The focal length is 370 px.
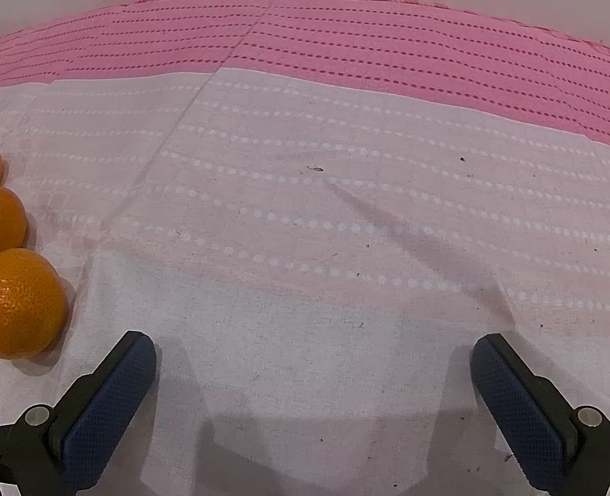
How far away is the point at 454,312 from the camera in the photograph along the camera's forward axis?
0.13m

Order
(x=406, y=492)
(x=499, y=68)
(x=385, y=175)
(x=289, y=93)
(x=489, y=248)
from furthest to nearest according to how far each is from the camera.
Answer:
(x=499, y=68) → (x=289, y=93) → (x=385, y=175) → (x=489, y=248) → (x=406, y=492)

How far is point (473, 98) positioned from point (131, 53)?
9.89 inches

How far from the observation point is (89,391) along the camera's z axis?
0.07 metres

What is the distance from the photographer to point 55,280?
0.11 m

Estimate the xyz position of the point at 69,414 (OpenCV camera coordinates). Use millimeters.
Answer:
(-51, 37, 64)

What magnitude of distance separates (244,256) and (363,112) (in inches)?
4.22

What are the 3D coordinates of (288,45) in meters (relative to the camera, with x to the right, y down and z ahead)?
(-0.013, -0.141, 0.235)

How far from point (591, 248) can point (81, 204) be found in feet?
0.81

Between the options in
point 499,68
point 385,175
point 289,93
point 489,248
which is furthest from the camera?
point 499,68

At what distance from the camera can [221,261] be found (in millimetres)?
139

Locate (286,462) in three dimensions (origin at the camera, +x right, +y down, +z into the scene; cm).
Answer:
(-0.6, 6.6, 10.1)

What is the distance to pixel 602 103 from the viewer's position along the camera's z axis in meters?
0.21

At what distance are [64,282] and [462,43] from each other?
30.5 centimetres

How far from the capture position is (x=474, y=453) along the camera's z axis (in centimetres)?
10.0

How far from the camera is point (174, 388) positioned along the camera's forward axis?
111mm

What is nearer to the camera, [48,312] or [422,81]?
[48,312]

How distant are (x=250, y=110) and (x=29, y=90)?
0.20 meters

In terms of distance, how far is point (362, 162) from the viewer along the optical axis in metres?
0.17

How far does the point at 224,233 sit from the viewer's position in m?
0.15

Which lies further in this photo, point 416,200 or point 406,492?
point 416,200

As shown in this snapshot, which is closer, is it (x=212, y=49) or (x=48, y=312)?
(x=48, y=312)

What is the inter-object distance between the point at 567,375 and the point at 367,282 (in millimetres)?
89
